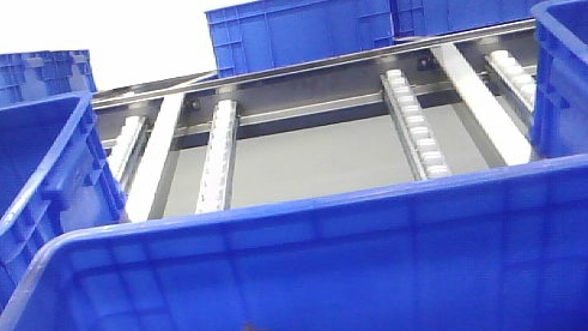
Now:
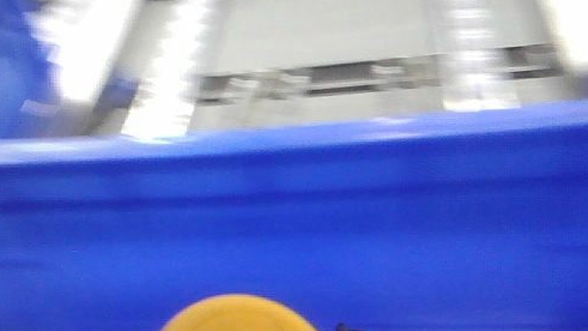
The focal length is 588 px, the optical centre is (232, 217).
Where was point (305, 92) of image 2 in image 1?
hidden
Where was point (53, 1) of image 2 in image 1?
[103, 154]
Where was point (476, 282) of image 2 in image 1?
[462, 298]
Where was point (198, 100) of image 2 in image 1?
hidden
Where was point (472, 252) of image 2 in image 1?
[456, 275]
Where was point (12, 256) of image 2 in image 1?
[147, 306]
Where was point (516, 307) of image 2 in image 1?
[492, 317]
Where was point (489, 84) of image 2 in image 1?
hidden
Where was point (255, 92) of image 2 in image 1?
hidden
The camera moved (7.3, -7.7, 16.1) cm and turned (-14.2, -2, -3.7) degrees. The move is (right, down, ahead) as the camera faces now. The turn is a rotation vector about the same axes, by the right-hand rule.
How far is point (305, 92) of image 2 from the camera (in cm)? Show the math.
Match in image 1: hidden, so can't triangulate
Estimated depth ≈ 63.3 cm
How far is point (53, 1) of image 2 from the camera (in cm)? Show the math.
Match in image 1: (103, 154)
Lens distortion: small
Corrected for the turn = (103, 154) rotated by (14.2, 2, 3.7) degrees = (127, -8)
Parallax in x = 127 - 53 = 74 px
Pixels from centre = 127 - 232 = -105 px
Depth = (focal length × move right - pixels from centre × move ahead) / parallax = (588 × 7.3 - (-105) × 16.1) / 74 = (4292.4 - (-1690.5)) / 74 = 5982.9 / 74 = 80.8 cm
